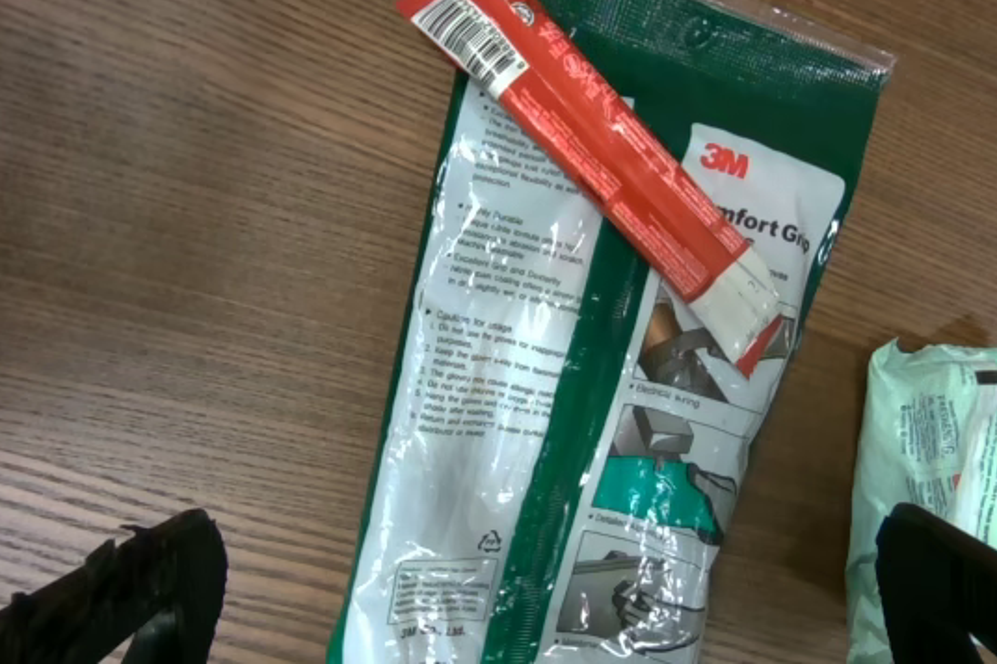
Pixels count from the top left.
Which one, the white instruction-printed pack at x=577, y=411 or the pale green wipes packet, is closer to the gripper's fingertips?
the white instruction-printed pack
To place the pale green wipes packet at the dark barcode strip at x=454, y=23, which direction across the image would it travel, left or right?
left
